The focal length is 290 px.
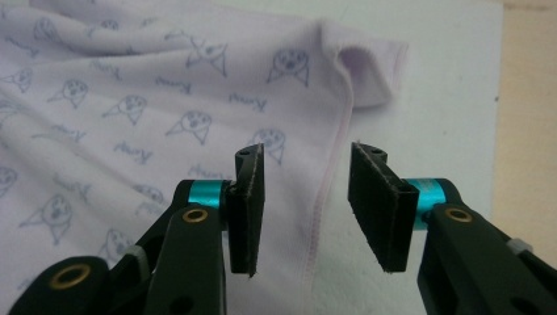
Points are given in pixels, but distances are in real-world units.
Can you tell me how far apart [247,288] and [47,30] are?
242mm

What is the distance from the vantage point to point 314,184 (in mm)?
161

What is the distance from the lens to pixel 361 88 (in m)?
0.182

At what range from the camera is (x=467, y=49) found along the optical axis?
219mm

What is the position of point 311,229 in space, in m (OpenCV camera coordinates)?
(0.018, 0.037, 0.149)

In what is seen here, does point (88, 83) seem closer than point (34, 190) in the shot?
No

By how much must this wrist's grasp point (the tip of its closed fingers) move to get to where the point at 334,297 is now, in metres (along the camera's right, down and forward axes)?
(0.017, 0.058, 0.018)

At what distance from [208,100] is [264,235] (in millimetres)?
97

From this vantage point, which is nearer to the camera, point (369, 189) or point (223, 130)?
point (369, 189)

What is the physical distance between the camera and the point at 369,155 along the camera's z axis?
0.091m

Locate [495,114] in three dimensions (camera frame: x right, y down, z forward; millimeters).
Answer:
(140, -27, 183)

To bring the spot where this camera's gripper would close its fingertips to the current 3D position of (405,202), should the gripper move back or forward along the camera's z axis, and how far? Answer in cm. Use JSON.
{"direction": "back", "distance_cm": 4.2}

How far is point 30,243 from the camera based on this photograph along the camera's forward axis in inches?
5.69

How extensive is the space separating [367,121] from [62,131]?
0.202 metres

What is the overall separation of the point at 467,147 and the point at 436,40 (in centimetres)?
10.5

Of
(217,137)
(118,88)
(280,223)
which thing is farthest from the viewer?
(118,88)

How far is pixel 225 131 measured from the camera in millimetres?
182

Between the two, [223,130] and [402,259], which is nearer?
[402,259]

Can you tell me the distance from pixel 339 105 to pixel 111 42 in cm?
17.1

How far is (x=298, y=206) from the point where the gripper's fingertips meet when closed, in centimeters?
4.8

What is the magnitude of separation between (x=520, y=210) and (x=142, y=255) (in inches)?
7.97

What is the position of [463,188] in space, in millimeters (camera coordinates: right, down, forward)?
(102, 17, 156)

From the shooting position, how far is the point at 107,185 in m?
0.159

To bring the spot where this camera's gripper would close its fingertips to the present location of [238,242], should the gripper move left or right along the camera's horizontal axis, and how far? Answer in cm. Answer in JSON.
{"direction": "left", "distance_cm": 1.9}

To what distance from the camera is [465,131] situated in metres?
0.177

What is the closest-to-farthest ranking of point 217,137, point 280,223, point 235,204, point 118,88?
point 235,204, point 280,223, point 217,137, point 118,88

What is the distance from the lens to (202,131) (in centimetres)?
18.2
